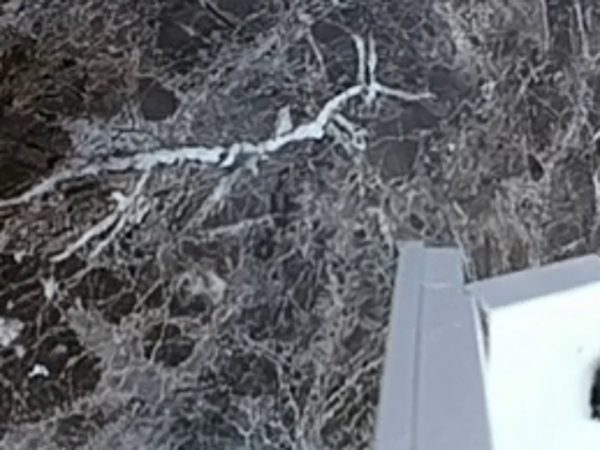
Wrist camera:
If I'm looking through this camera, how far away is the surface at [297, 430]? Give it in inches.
11.5
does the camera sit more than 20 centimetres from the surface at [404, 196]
yes
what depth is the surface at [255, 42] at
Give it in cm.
31.4
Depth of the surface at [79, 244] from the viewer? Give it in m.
0.247
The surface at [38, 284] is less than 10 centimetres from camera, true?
no
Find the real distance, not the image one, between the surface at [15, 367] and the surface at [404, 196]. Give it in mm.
195
